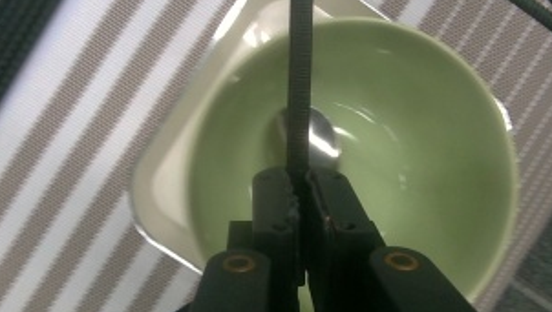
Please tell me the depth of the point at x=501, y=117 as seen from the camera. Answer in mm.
145mm

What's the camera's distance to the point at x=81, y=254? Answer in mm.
199mm

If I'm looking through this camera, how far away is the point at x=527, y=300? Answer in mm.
915mm

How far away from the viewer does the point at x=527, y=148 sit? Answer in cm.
22.3cm

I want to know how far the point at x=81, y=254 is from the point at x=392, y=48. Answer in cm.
17.7cm

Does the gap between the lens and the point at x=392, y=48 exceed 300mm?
no

